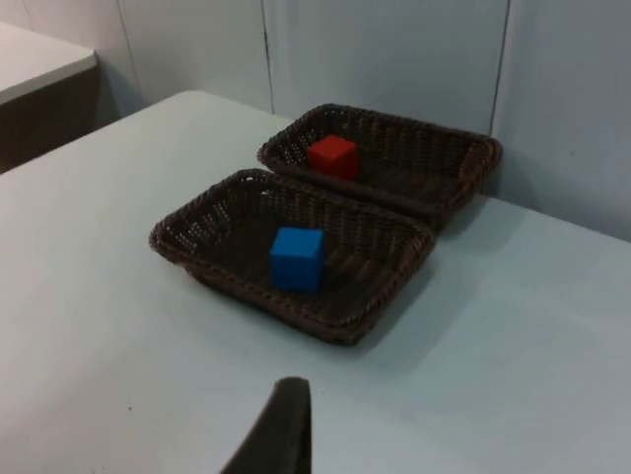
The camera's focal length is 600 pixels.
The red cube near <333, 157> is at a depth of 79.4 cm.
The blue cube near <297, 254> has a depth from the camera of 64.2 cm.
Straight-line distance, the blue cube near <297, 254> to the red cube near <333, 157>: 20.3 cm.
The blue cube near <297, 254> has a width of 6.1 cm.
